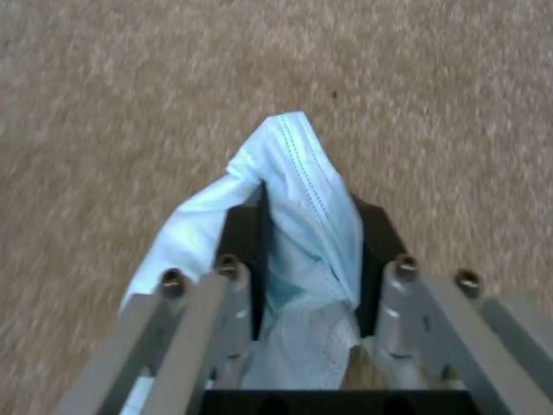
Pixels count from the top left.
Question: Please compare the surface at x=212, y=329 and the surface at x=171, y=201 and say which is nearer to the camera.
Answer: The surface at x=212, y=329.

Question: Please tell me whether the surface at x=402, y=299 or the surface at x=279, y=221 is farther from the camera.
Answer: The surface at x=279, y=221.

Question: Does the surface at x=301, y=161 appear deeper in the image than the surface at x=377, y=295?
Answer: Yes.

Question: What's the depth of the surface at x=447, y=301 in this frame? A rough figure will do.
Answer: Approximately 7 centimeters.

Question: Please compute the straight-line distance between the surface at x=447, y=301 and the surface at x=279, y=221. A rough figure will do.
Answer: Approximately 6 centimeters.

